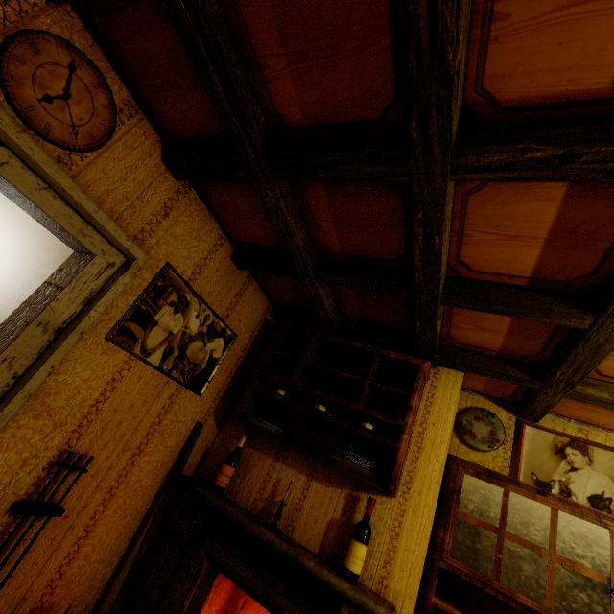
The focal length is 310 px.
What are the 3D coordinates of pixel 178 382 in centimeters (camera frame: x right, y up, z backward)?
(-95, -56, -227)

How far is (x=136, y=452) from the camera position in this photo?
6.88ft

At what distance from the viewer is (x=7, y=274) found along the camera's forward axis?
3352 mm

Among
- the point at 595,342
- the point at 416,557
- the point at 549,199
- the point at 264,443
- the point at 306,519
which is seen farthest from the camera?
the point at 264,443

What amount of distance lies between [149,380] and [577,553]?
2821mm

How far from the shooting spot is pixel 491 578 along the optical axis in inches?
73.2

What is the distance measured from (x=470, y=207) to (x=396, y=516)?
2003mm

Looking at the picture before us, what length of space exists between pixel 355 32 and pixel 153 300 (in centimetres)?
174

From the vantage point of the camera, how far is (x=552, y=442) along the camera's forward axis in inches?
99.0

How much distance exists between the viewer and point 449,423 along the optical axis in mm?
2316

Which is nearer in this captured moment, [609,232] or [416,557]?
[609,232]

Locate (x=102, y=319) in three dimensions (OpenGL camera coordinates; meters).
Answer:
(-1.16, -0.07, -1.73)

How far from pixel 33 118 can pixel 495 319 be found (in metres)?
2.61

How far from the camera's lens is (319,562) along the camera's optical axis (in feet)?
6.41

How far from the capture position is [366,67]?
3.66 ft

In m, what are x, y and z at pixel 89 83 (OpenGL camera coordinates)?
(-1.04, 1.07, -1.47)

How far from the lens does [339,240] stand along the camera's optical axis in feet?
6.40

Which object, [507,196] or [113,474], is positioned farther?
[113,474]

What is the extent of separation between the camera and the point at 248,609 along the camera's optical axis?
7.97 feet

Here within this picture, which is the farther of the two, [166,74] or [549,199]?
[166,74]

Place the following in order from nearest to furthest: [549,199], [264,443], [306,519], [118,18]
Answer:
[549,199], [118,18], [306,519], [264,443]

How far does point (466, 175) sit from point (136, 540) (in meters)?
3.07

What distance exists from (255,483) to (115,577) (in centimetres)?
109
